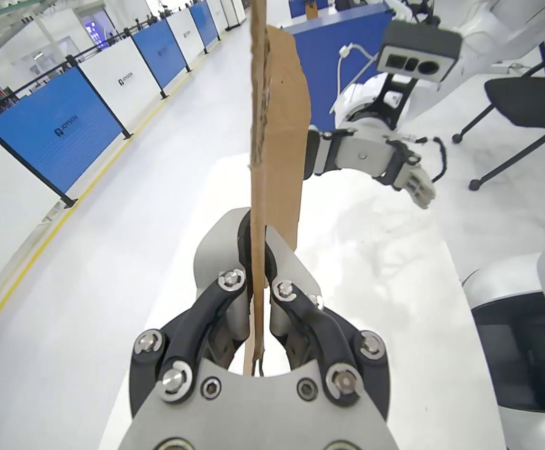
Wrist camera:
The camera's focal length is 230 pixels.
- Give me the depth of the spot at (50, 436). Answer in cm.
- about 93.2 centimeters
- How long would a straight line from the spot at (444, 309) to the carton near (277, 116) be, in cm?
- about 40.1 centimeters
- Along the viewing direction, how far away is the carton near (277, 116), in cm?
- about 13.0 centimeters
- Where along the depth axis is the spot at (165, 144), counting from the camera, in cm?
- about 269.3 centimeters
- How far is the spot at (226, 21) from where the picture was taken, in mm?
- about 6373 millimeters
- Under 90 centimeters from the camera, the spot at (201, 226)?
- yes
